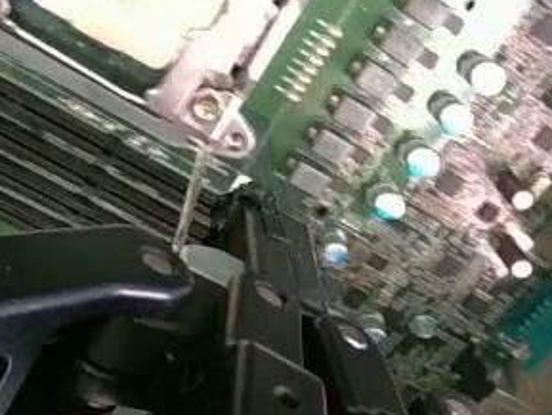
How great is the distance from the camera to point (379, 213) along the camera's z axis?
0.216 m

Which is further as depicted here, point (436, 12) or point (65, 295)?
point (436, 12)

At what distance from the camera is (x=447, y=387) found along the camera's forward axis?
25.4cm

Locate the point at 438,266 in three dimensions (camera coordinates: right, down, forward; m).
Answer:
(0.049, 0.018, 0.234)

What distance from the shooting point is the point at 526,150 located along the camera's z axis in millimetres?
221

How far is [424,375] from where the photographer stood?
0.826 feet

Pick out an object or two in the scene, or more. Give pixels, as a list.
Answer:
- thin wire socket lever [191,192]

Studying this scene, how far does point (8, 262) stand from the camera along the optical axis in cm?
9.6

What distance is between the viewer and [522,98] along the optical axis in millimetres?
215

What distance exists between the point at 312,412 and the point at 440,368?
0.167 meters

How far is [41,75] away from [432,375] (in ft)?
0.507

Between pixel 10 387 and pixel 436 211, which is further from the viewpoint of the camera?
pixel 436 211

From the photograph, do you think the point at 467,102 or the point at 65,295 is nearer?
the point at 65,295

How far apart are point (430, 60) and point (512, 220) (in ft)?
0.186

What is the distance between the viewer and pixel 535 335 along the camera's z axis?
239 millimetres

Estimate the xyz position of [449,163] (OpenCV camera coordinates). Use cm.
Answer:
(4.9, -1.2, 22.1)

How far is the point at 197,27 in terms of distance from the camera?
193mm

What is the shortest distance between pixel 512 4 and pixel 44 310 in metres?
0.157
